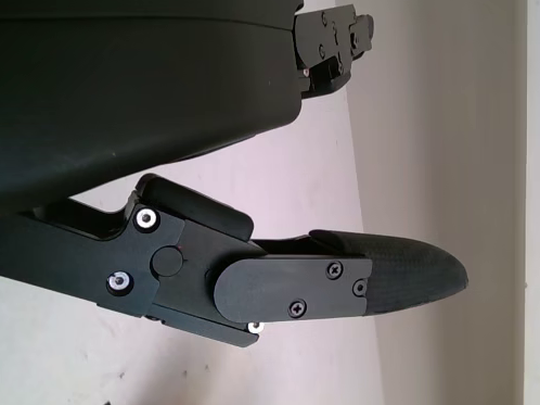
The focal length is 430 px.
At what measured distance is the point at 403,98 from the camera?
470 mm

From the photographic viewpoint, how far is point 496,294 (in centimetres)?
47.9

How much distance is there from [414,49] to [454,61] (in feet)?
0.14

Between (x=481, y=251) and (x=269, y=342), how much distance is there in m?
0.27

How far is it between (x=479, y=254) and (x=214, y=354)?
0.33 metres

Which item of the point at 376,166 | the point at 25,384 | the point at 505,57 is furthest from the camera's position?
the point at 376,166

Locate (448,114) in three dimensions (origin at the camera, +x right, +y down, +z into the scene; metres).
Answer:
(0.187, -0.092, 0.448)

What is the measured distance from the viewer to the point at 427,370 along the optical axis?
22.84 inches

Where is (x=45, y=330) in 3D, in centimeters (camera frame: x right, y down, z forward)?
(-9.4, 5.3, 17.4)

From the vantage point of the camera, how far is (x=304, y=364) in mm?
419

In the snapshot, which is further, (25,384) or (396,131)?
(396,131)

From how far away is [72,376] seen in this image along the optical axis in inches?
7.29

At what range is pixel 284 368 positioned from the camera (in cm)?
38.2

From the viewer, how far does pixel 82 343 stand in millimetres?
191

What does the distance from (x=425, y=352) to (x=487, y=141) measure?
298 mm

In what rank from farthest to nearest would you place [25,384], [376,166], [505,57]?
1. [376,166]
2. [505,57]
3. [25,384]

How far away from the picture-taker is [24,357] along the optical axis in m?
0.17

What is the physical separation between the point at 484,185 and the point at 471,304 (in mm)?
151

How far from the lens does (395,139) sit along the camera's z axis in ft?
1.61

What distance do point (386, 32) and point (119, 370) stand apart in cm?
41.3

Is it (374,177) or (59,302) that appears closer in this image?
(59,302)

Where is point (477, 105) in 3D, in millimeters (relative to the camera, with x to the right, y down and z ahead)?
(208, -97, 429)

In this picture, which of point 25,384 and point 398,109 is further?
point 398,109
